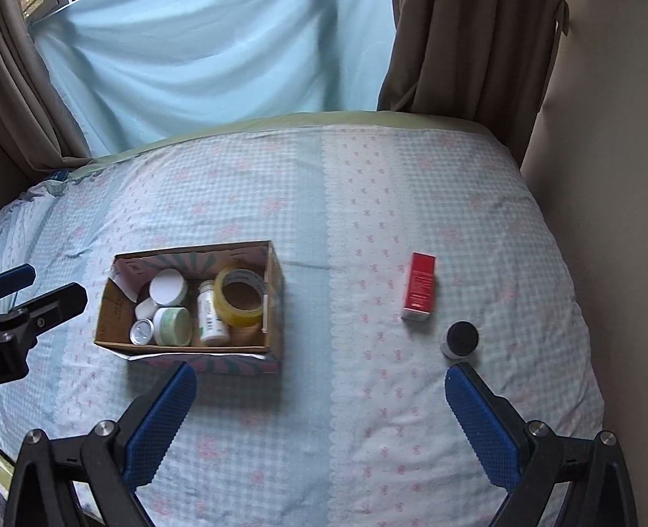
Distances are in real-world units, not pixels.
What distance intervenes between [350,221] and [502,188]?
37.7 cm

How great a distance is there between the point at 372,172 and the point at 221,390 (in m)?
0.516

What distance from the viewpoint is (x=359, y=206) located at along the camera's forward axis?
56.8 cm

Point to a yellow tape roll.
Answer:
(241,303)

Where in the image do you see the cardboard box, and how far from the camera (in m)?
[241,364], 0.384 m

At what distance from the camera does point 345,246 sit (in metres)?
0.524

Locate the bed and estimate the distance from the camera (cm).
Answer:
(367, 221), 54.9 cm

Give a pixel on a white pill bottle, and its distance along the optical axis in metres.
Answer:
(211,318), 0.425 metres

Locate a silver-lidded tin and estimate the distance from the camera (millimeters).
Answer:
[141,331], 424 millimeters

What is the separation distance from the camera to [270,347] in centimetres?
35.7

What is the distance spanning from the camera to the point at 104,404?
0.390m

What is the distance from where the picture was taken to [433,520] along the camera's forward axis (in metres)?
0.278

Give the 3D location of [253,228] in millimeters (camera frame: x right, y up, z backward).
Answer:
(-135, 69, -558)

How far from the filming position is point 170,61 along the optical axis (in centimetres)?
73.0

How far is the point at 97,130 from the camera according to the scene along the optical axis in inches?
35.19

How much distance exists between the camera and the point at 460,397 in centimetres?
9.3

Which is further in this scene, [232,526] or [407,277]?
[407,277]

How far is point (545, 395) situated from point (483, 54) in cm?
81.3

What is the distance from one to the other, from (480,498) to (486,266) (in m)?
0.397

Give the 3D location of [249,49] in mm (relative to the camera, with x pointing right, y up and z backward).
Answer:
(-232, 691, -743)

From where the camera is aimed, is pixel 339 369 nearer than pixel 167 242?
Yes

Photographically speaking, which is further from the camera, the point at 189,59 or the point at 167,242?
the point at 189,59

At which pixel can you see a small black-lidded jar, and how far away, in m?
(461, 339), 0.391 m
